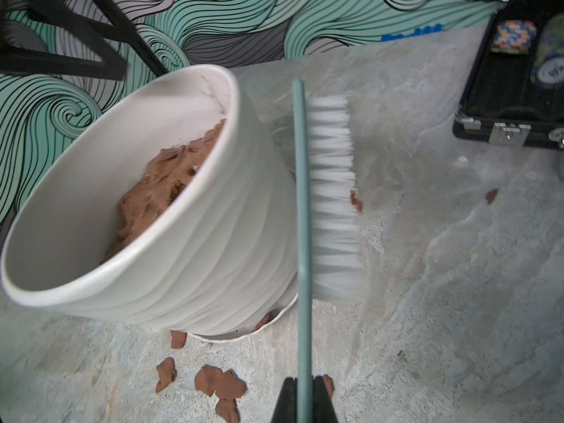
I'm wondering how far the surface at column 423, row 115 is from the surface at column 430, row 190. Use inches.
roughly 3.5 in

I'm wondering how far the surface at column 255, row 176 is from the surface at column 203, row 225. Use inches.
roughly 1.6 in

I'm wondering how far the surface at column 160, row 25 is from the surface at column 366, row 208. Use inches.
roughly 26.2 in

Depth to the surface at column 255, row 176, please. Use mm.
roughly 141 mm

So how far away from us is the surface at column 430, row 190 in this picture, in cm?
roughly 22.9 cm

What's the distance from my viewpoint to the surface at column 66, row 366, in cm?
roughly 35.4 cm

